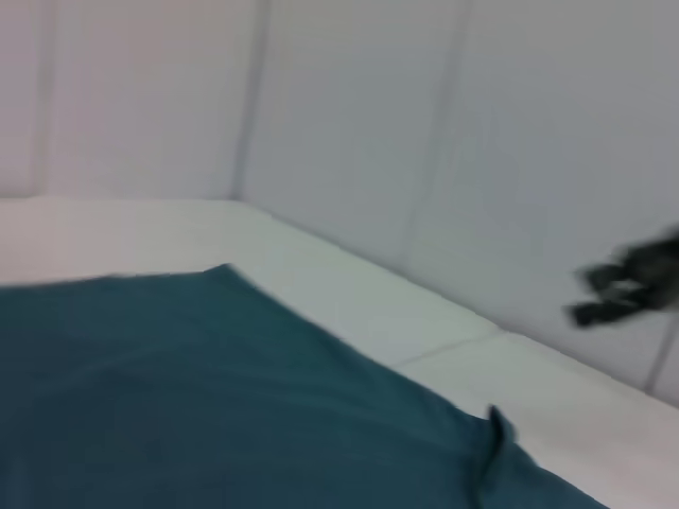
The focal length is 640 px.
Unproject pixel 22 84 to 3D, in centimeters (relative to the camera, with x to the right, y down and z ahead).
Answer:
(-42.1, -23.8, 88.8)

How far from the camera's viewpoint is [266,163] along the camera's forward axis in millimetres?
1207

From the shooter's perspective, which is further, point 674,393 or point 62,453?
point 674,393

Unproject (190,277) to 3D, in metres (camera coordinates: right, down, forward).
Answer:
(-0.174, 0.023, 0.794)

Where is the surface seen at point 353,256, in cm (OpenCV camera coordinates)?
(3.5, -0.5, 108.8)

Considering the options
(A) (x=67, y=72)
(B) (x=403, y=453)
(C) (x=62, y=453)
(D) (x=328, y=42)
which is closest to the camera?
(C) (x=62, y=453)

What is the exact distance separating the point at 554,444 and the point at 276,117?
77.6cm

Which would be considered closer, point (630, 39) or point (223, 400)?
point (223, 400)

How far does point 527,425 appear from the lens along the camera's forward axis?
0.648m

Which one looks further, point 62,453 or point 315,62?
point 315,62

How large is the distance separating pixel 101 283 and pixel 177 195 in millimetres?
461

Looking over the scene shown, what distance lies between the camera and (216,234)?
100.1 cm

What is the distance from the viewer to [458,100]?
0.962 m

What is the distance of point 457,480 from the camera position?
51.4 cm

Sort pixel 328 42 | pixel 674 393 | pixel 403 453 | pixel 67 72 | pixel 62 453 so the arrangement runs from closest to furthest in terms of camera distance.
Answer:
pixel 62 453
pixel 403 453
pixel 674 393
pixel 67 72
pixel 328 42

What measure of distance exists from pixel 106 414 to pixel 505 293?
24.67 inches

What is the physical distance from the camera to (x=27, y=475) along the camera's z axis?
0.396m

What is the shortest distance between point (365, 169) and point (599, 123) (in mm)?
373

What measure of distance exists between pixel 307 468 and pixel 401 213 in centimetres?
61.9

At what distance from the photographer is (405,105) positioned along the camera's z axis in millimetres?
1017

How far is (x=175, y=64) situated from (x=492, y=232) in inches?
22.60

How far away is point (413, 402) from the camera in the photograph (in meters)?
0.618

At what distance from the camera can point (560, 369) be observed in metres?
0.826
